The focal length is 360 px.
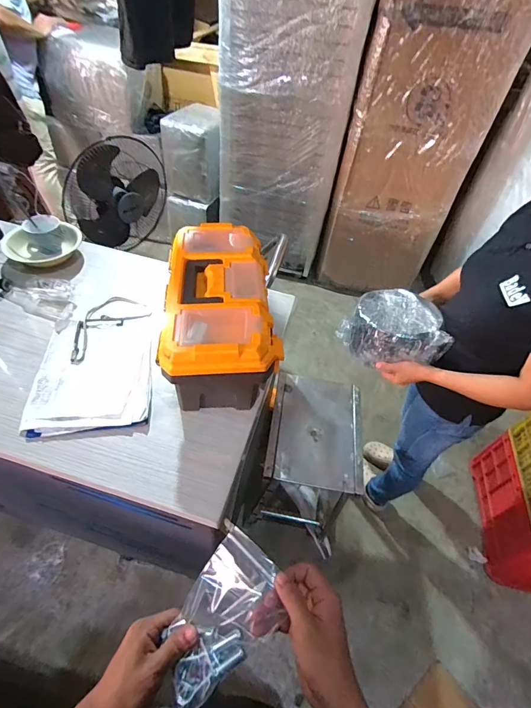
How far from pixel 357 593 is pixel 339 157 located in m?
2.11

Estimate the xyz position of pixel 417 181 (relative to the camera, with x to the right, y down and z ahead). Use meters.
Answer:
(0.831, -0.940, 1.986)

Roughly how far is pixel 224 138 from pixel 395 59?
0.92m

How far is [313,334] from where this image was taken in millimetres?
2258

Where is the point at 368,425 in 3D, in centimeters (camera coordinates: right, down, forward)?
(56.6, 39.4, 200.3)

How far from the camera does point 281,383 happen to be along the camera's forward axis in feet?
4.15

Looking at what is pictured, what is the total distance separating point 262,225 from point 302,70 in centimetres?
90.3

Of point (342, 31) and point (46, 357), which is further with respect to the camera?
point (342, 31)

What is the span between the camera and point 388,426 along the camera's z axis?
1.91 metres

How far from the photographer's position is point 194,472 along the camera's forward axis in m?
0.71

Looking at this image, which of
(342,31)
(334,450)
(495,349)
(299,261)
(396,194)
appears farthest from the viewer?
(299,261)

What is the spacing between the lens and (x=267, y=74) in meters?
1.73

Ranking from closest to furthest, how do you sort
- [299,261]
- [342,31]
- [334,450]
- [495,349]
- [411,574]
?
[495,349], [334,450], [411,574], [342,31], [299,261]

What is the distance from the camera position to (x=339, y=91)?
1.74m

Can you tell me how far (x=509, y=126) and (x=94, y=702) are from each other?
2.66 meters

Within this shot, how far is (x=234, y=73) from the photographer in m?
1.76

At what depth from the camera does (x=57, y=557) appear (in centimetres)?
136.3

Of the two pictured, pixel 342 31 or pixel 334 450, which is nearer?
pixel 334 450

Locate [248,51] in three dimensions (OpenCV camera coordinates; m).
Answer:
(-0.080, -1.417, 1.699)

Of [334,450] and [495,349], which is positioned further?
[334,450]

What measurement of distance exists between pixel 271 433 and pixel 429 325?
551mm

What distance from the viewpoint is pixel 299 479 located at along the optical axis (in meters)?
1.03

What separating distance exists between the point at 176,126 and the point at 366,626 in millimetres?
2564
